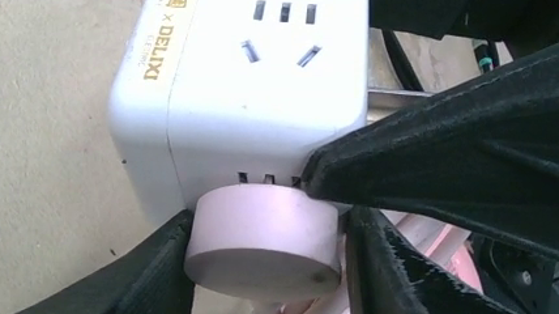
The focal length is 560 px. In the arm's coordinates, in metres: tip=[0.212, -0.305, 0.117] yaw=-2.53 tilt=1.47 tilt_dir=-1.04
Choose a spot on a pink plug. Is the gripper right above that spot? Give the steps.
Pink plug: pixel (261, 247)
Going straight down, the gripper lands at: (280, 216)
Error right in the picture ≈ -0.018 m
Error up in the picture ≈ -0.020 m
Picture right, in the arm's axes = (cos(yaw), sin(yaw)) = (cos(-2.53), sin(-2.53)) = (-0.819, -0.574)
Picture up, in the arm's axes = (-sin(yaw), cos(yaw)) = (0.574, -0.819)
Move = error right * picture right + error up * picture up = -0.018 * (-0.819, -0.574) + (-0.020) * (0.574, -0.819) = (0.003, 0.027) m
Goal = tip + move = (0.212, -0.305) + (0.003, 0.027) = (0.215, -0.278) m
Distance to move = sqrt(0.003^2 + 0.027^2) = 0.027 m
Lined up (within 0.02 m)? 0.027 >= 0.02, so no
